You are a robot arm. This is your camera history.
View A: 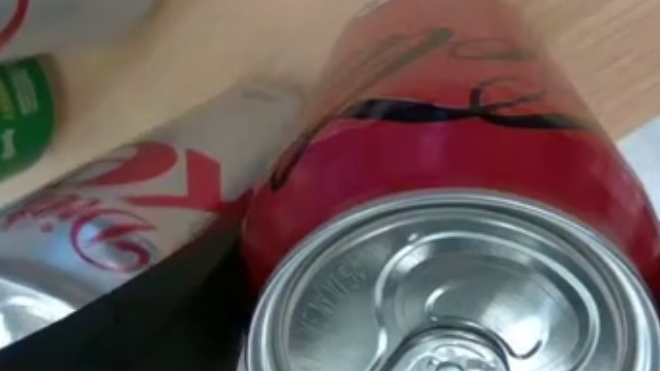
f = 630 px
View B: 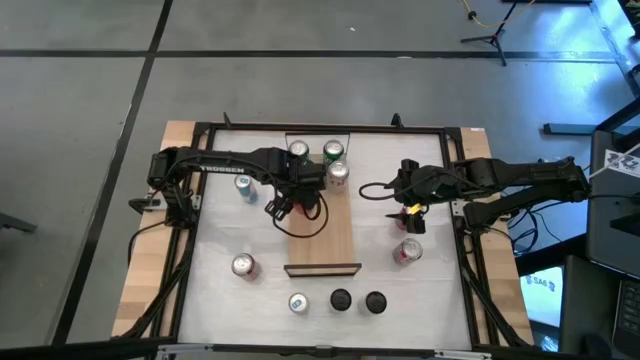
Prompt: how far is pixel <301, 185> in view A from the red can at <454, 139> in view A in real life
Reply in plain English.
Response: That's roughly 2.2 centimeters.

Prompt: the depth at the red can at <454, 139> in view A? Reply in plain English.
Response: 8.2 centimeters from the camera.

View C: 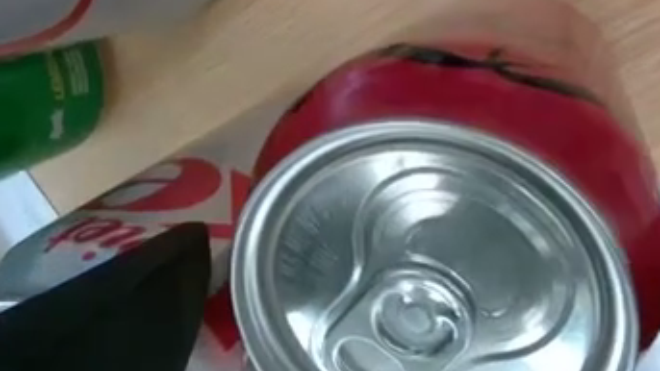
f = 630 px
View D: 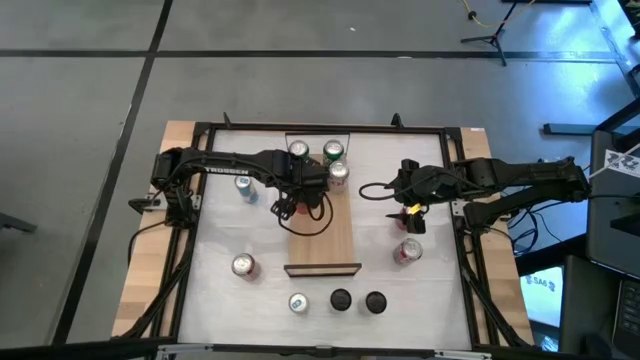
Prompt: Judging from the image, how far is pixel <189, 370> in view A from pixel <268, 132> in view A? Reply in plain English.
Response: I'd say 10.1 centimeters.

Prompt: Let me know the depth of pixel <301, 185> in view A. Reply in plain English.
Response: 8.7 centimeters, roughly.

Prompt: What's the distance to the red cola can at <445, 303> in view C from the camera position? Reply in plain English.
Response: Depth: 7.8 centimeters.

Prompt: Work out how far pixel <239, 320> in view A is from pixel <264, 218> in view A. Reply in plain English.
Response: They're about 1.8 centimeters apart.

